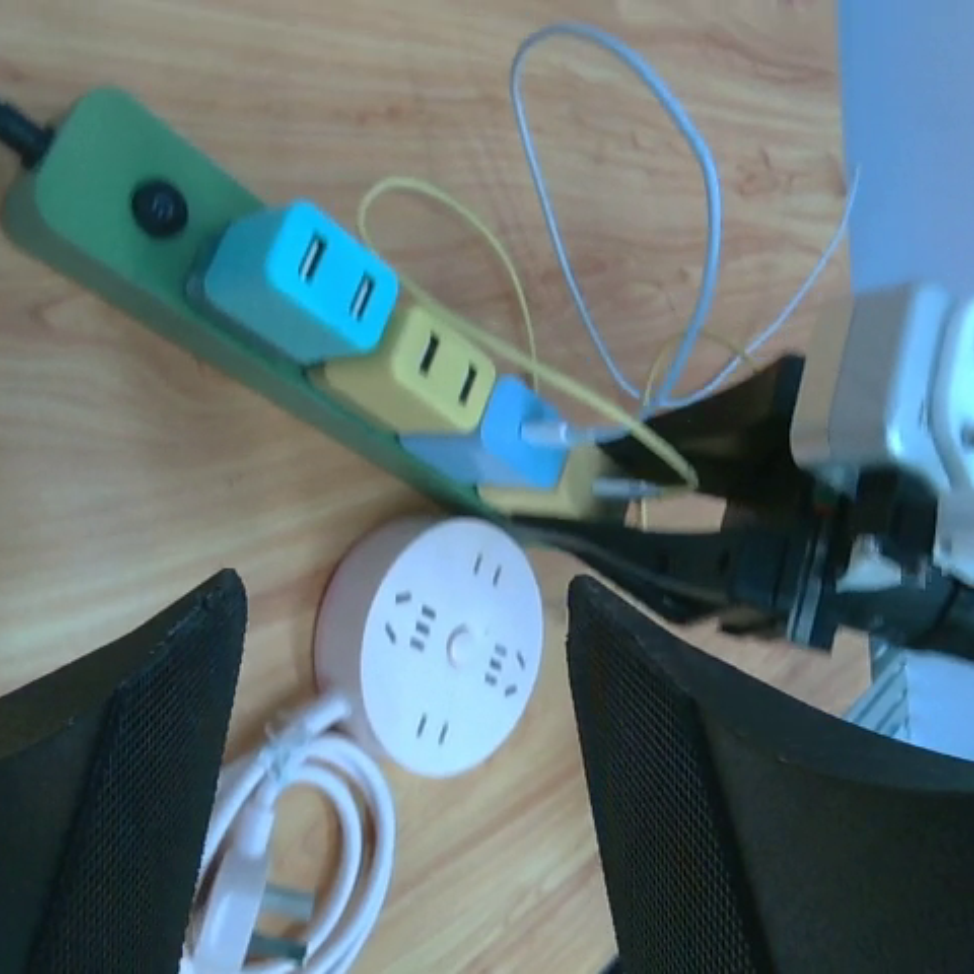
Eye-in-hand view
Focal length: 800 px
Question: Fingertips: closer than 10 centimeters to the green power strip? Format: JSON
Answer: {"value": false}

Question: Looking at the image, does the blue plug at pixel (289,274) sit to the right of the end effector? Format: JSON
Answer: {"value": false}

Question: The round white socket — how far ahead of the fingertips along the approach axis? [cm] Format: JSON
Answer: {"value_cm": 7.3}

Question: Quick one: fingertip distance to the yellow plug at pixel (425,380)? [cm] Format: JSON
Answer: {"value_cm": 9.3}

